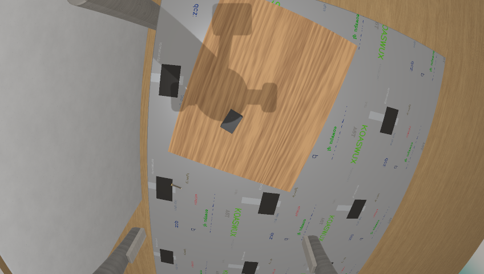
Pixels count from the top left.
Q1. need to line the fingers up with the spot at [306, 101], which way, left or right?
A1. For the spot at [306, 101], it's right.

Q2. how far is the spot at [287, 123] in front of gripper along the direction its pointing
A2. About 0.297 metres along the axis.

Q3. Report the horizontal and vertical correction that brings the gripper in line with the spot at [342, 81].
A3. I'd say 0.191 metres right and 0.069 metres up.

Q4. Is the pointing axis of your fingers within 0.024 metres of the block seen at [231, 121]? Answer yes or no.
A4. Yes

